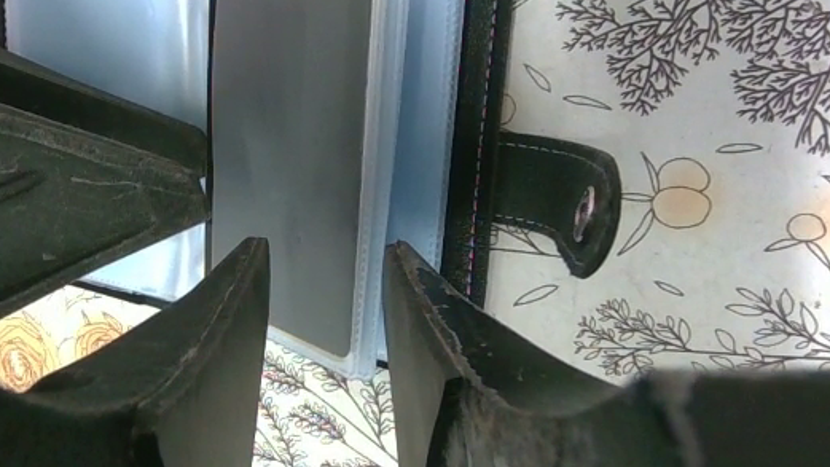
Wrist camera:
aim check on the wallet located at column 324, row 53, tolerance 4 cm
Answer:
yes
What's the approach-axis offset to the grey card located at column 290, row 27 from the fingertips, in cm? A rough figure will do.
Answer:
5 cm
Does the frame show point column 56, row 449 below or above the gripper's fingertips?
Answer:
below
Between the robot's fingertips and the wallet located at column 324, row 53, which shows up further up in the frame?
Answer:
the wallet located at column 324, row 53
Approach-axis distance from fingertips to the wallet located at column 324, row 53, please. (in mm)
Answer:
37 mm
